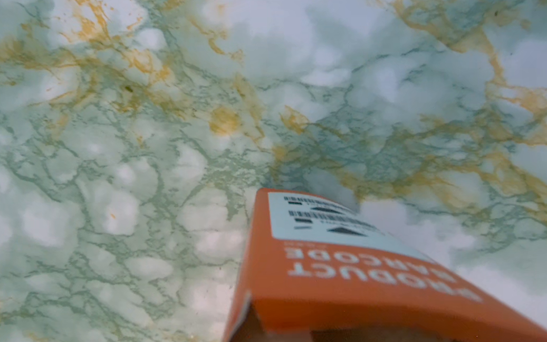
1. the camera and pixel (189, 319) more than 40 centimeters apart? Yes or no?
no
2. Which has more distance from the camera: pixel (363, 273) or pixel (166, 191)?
pixel (166, 191)
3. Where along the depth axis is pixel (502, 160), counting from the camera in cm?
16.8 centimeters
